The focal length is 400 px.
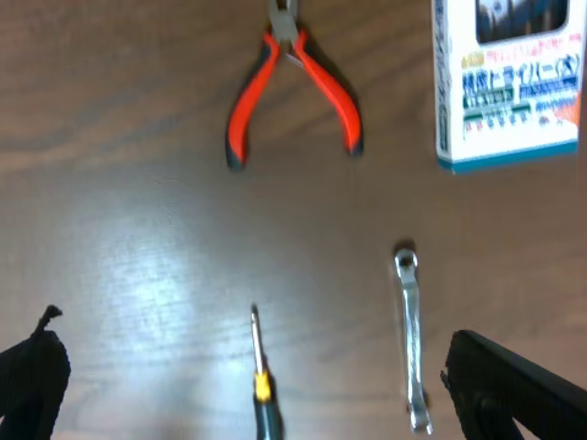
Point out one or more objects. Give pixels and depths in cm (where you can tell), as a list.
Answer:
- small wrench (411,336): 31.0 cm
- yellow band (263,390)

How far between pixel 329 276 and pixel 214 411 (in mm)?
153

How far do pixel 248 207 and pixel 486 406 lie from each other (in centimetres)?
20.2

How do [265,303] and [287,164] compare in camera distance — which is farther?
[265,303]

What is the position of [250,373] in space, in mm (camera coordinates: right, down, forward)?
(-35, 123, 316)

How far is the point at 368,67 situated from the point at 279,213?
0.107 m

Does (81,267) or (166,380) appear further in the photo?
(166,380)

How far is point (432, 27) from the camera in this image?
0.242 metres

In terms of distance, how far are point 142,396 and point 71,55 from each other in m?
0.260

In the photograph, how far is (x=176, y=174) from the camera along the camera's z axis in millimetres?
255

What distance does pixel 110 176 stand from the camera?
25.1 cm

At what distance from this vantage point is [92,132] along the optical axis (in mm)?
240

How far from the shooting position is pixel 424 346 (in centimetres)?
32.2

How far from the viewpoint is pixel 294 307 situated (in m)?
0.299

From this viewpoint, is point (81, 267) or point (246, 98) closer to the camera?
point (246, 98)

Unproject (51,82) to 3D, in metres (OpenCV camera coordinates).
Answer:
(-0.148, -0.084, 0.228)

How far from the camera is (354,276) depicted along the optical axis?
0.295 metres

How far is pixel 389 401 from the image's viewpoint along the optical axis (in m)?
0.338
